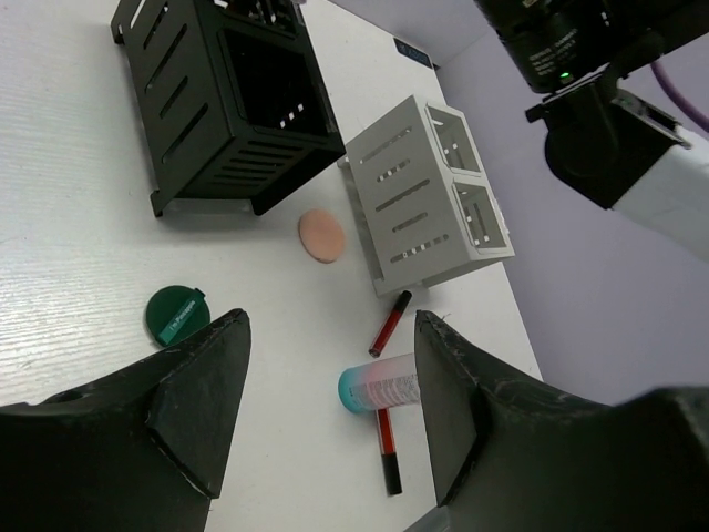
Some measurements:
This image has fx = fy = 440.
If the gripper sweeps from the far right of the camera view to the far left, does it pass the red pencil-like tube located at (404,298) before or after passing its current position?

before

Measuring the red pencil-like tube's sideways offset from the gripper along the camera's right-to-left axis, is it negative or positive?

negative

